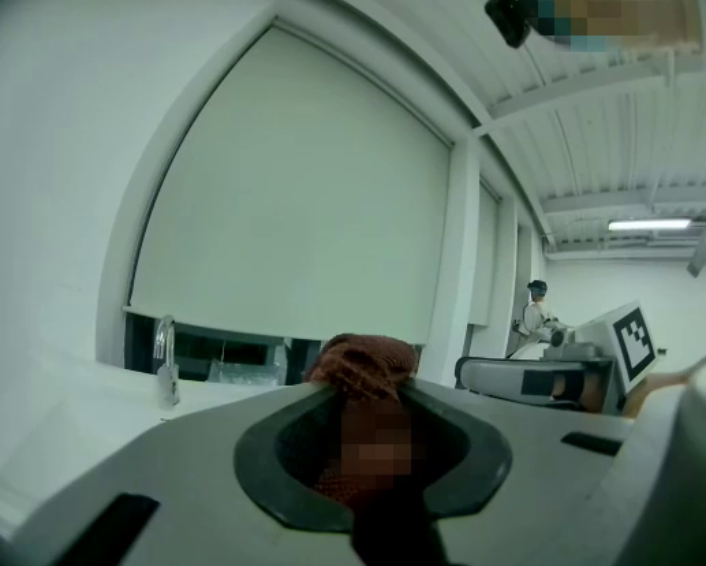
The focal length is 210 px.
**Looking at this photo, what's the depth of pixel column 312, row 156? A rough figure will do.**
about 85 centimeters

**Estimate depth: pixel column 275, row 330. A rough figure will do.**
about 80 centimeters

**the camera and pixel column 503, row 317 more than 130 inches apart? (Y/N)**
N

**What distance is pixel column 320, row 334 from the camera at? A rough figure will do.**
about 90 centimeters

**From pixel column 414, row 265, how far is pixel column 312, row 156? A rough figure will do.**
about 82 centimeters

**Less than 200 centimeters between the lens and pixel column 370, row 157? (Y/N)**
Y

